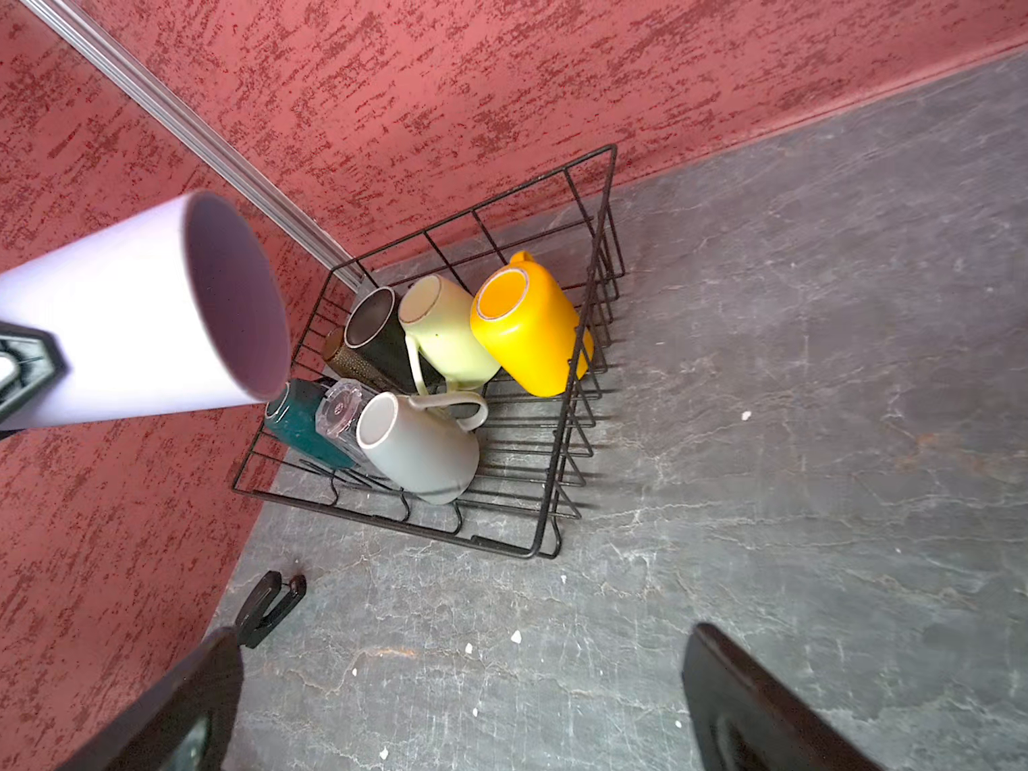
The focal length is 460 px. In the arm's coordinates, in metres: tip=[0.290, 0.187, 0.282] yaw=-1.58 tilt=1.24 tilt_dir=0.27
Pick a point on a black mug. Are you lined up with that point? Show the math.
Black mug: pixel (376, 336)
Spot straight below the gripper: (750, 746)
Error right in the picture ≈ -0.218 m
Error up in the picture ≈ 0.335 m
Picture right, in the arm's axes = (cos(yaw), sin(yaw)) = (cos(-1.58), sin(-1.58)) = (-0.009, -1.000)
Picture up, in the arm's axes = (-sin(yaw), cos(yaw)) = (1.000, -0.009)
Move = error right × picture right + error up × picture up = -0.218 × (-0.009, -1.000) + 0.335 × (1.000, -0.009) = (0.337, 0.215) m
Goal = tip + move = (0.290, 0.187) + (0.337, 0.215) = (0.627, 0.402) m
Length of the move = √(0.337² + 0.215²) = 0.400 m
Lined up (within 0.02 m)? 0.400 ≥ 0.02, so no
